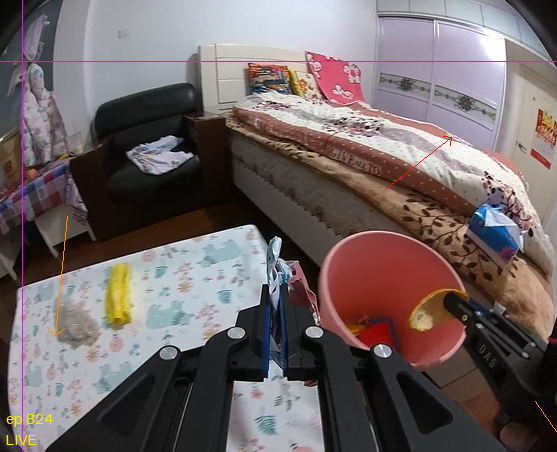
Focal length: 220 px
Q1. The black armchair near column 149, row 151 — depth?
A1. ~105.5 cm

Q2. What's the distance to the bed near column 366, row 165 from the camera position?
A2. ~57.2 cm

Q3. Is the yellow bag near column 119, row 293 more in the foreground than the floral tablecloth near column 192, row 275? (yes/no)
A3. yes

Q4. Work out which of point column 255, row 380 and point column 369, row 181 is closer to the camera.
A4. point column 255, row 380

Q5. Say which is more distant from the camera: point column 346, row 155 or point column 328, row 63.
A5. point column 328, row 63

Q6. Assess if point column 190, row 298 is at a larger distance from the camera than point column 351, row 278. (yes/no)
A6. no

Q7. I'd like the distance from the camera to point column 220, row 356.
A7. ~6.1 cm

